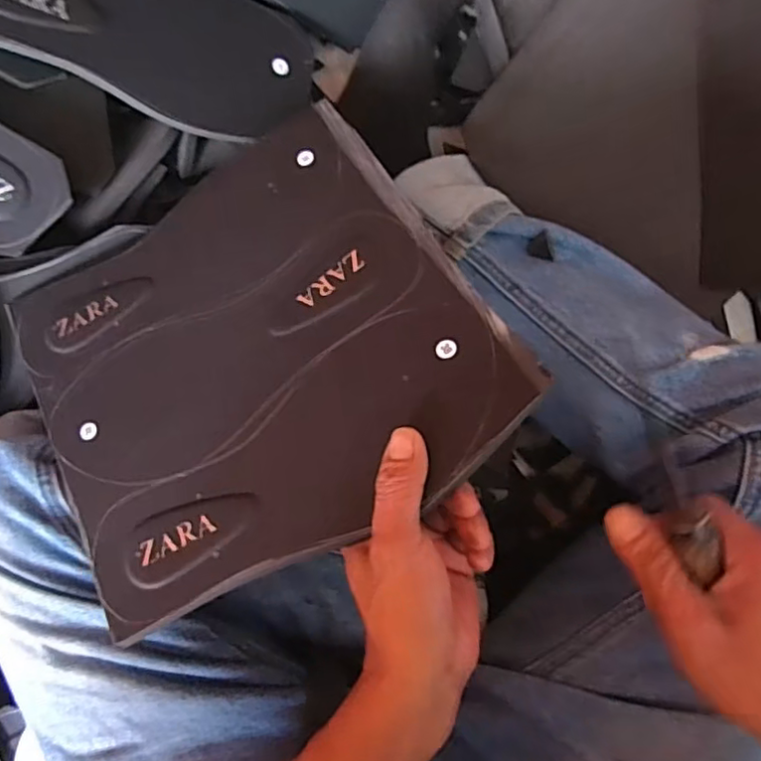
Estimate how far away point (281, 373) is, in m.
0.360
